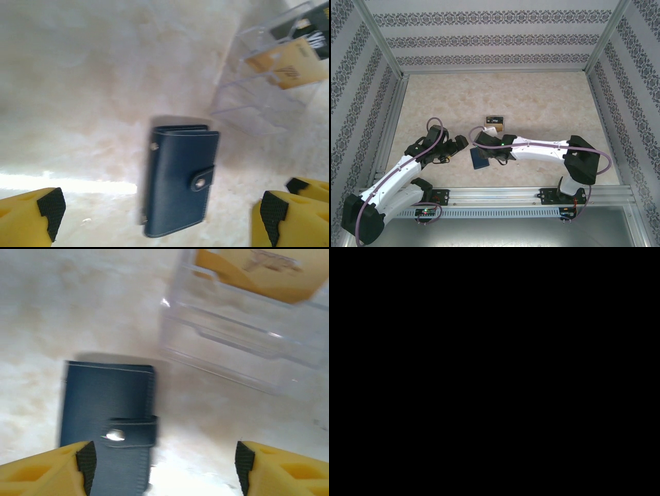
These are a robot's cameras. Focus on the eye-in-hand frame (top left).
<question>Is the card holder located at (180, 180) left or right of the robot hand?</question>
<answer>right</answer>
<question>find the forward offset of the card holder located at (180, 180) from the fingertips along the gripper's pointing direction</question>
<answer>approximately 0.081 m</answer>
